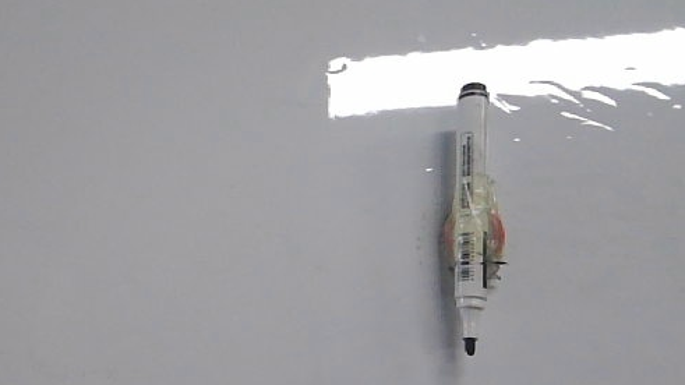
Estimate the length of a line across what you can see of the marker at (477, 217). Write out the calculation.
True size ~ 2.5 cm
Edges: (446, 221), (499, 215)
Size in pixels = sqrt((499 - 446)**2 + (221 - 215)**2) = 53 px
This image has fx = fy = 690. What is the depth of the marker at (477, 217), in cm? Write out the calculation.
Distance from the camera = focal length * true size / size in pixels = 690 * 2.5 / 53 = 32.5 cm
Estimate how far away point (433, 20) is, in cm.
38.9
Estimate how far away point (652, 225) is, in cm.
34.9
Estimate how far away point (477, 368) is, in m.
0.33
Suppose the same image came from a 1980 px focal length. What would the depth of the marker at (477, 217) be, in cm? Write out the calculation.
Distance from the camera = focal length * true size / size in pixels = 1980 * 2.5 / 53 = 93.4 cm
